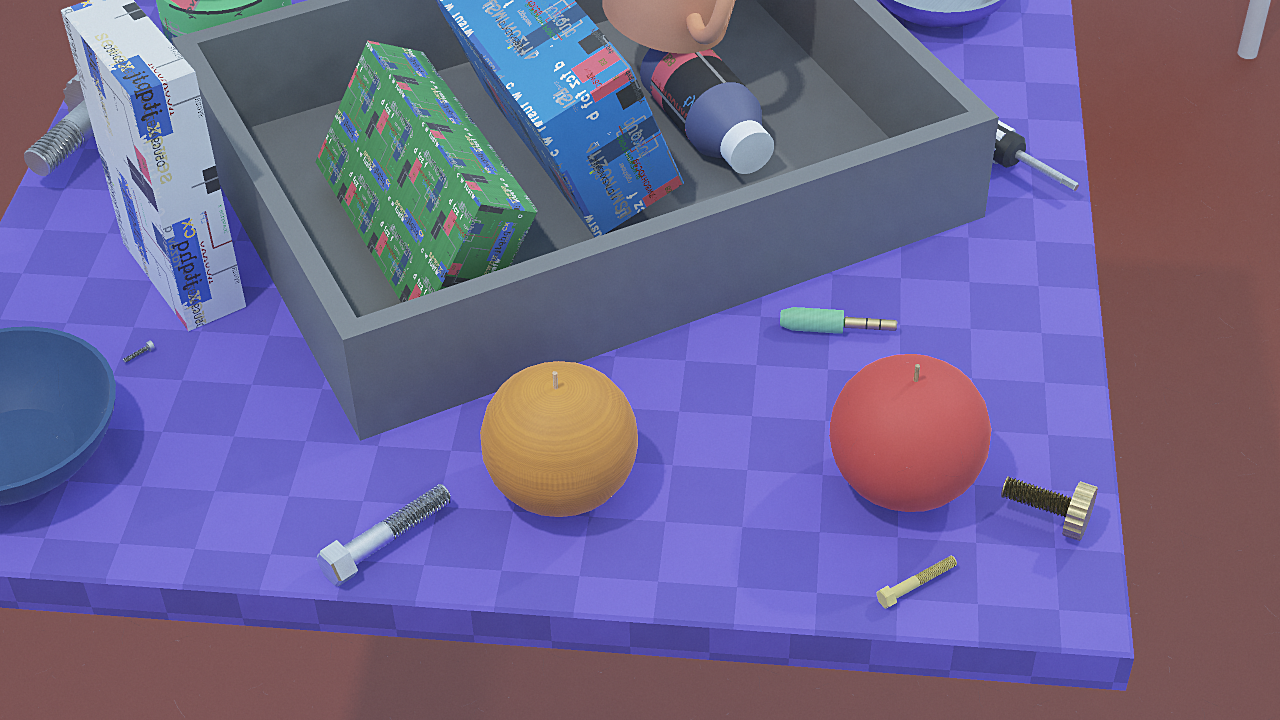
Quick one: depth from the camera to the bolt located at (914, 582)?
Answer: ~95.7 cm
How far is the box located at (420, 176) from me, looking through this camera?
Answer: ~108.1 cm
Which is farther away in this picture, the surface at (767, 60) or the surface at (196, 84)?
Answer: the surface at (767, 60)
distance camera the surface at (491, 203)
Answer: ~103.7 cm
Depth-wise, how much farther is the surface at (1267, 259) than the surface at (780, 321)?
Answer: ~143.6 cm
